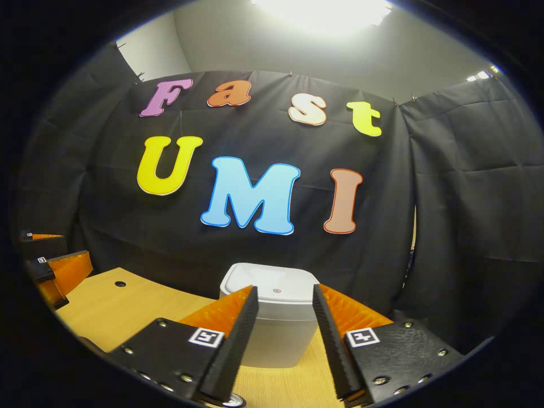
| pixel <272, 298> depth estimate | 0.24 meters |
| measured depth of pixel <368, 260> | 0.68 meters |
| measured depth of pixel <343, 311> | 0.10 meters |
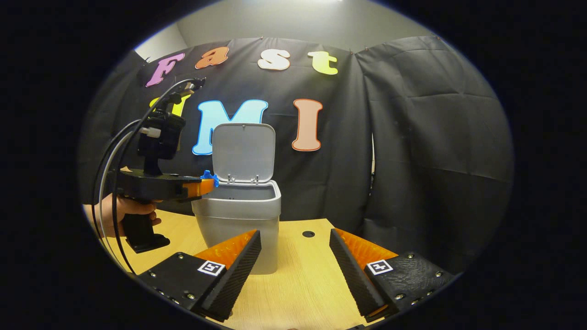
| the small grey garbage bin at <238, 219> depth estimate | 0.25 meters |
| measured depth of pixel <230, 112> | 0.60 meters |
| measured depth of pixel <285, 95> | 0.65 meters |
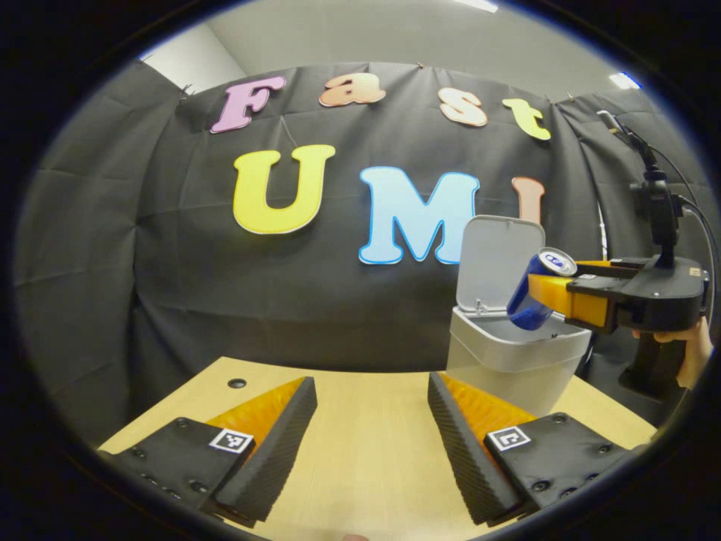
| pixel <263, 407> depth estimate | 0.10 meters |
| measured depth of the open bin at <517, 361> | 0.26 meters |
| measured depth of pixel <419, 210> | 0.71 meters |
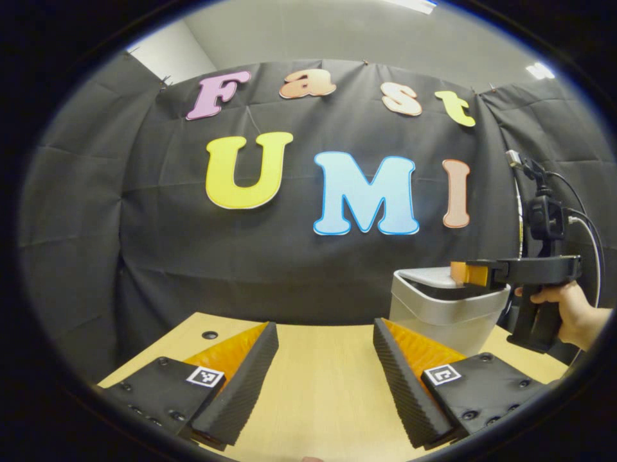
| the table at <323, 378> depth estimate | 0.41 meters |
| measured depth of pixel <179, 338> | 0.53 meters |
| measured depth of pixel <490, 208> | 0.70 meters |
